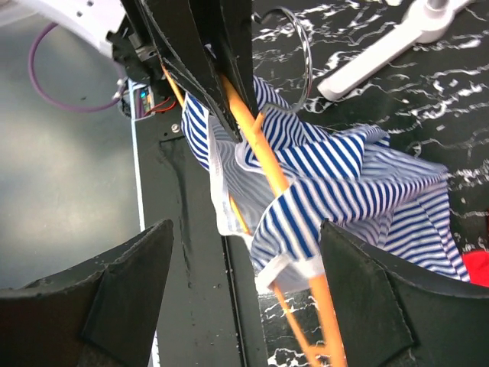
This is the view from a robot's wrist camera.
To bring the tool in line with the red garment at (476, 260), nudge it right.
